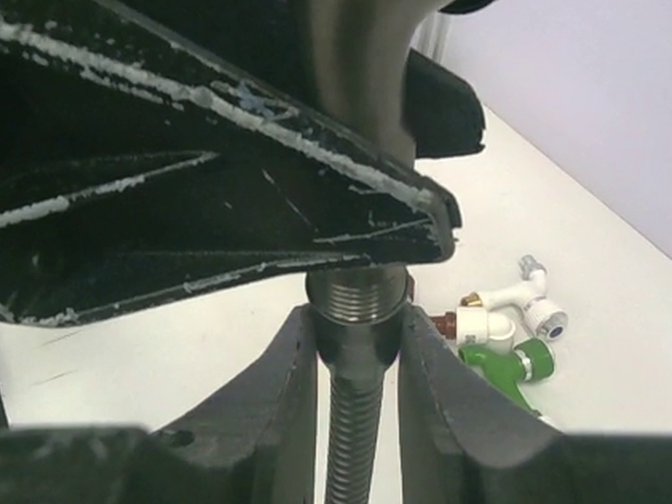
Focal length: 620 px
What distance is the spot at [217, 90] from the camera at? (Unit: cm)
8.3 centimetres

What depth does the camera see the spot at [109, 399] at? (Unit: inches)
21.8 inches

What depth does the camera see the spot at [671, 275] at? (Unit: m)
0.700 metres

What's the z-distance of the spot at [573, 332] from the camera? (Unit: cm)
63.4 centimetres

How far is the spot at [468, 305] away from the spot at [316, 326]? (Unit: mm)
518 millimetres

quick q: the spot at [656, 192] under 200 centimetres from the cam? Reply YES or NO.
YES

